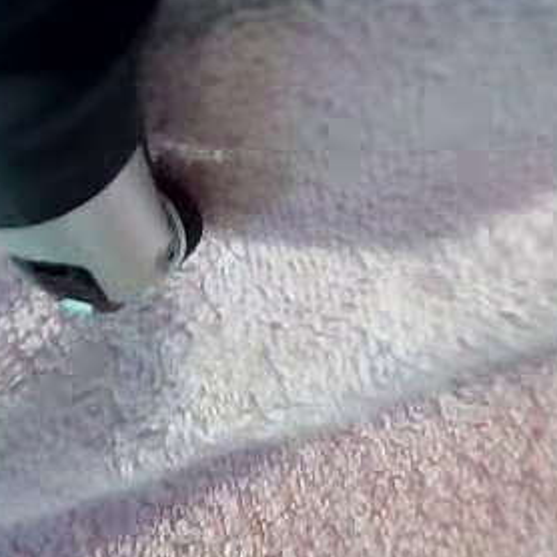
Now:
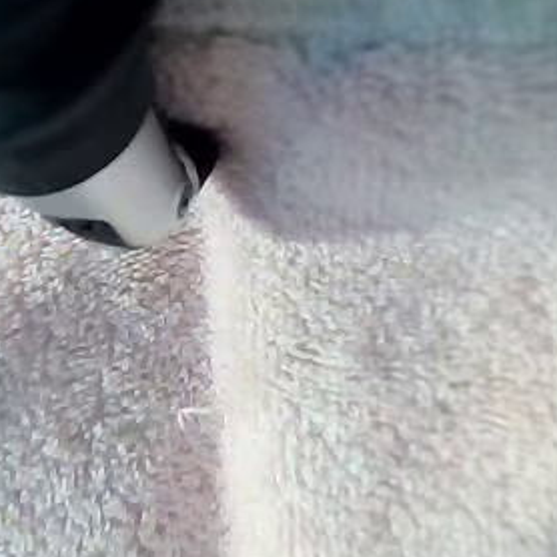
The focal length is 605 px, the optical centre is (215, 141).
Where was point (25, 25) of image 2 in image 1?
on the gripper
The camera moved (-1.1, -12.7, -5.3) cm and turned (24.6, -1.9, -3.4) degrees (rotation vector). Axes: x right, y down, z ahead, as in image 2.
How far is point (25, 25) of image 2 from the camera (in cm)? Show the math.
Same point in image 1: it moves with the camera, so can't triangulate
Estimated depth ≈ 6.0 cm
